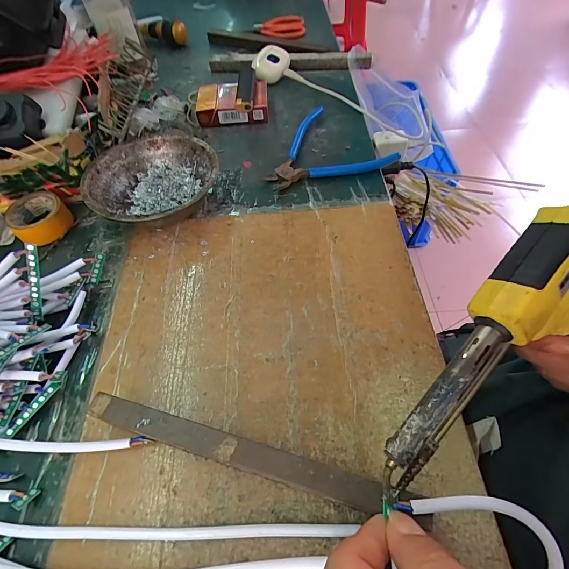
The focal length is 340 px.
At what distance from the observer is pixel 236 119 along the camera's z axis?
1.386ft

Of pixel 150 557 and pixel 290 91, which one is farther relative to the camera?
pixel 290 91

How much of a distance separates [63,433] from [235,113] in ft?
1.22

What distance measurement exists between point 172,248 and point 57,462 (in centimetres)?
18.7

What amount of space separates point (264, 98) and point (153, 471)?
41.1cm

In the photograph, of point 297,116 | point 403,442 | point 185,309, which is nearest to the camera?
point 403,442

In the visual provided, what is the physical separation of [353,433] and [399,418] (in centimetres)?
3.3

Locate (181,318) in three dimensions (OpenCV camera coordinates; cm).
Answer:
(-8.5, 2.8, 27.7)

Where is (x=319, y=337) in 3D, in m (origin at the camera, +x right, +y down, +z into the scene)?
(0.028, 0.041, 0.263)

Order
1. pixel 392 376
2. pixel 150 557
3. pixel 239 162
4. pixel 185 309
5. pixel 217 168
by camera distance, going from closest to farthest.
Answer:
pixel 150 557 < pixel 392 376 < pixel 185 309 < pixel 217 168 < pixel 239 162

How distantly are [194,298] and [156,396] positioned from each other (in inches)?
3.30

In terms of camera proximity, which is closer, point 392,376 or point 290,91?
point 392,376

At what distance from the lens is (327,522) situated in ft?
0.65

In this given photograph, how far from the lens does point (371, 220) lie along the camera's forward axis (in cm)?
32.5

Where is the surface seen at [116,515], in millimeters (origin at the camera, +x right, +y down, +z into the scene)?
(-102, 141, 205)

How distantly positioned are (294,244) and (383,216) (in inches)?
3.64

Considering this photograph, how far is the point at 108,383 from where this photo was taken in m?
0.25

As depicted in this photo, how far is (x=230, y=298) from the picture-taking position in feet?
0.94

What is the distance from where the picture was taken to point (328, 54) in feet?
1.58

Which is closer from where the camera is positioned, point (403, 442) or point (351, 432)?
point (403, 442)

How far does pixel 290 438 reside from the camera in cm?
22.4

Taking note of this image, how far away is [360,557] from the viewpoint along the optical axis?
0.453ft

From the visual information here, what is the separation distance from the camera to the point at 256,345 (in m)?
0.26
